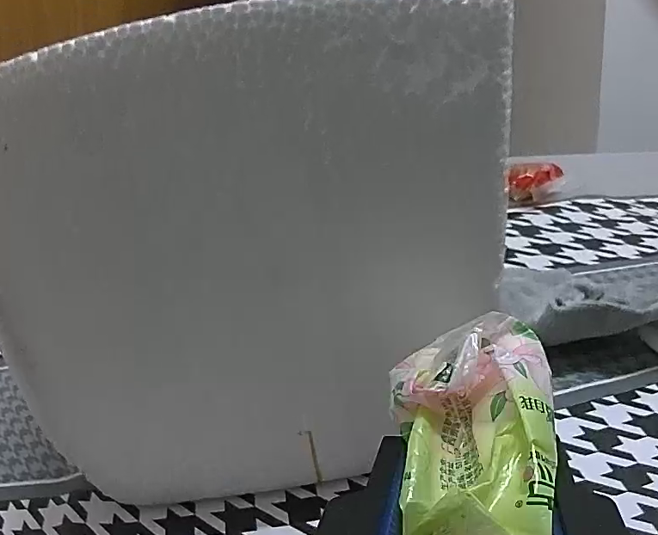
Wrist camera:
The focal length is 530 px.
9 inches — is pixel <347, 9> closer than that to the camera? yes
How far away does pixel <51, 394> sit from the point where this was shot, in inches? Approximately 6.2 inches.
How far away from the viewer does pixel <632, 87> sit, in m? I'd estimate 1.259 metres.
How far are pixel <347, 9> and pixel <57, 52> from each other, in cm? Best guess: 7.6 centimetres.
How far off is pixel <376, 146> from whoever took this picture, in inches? About 5.4 inches from the camera.
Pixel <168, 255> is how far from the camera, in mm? The depth is 144 millimetres.
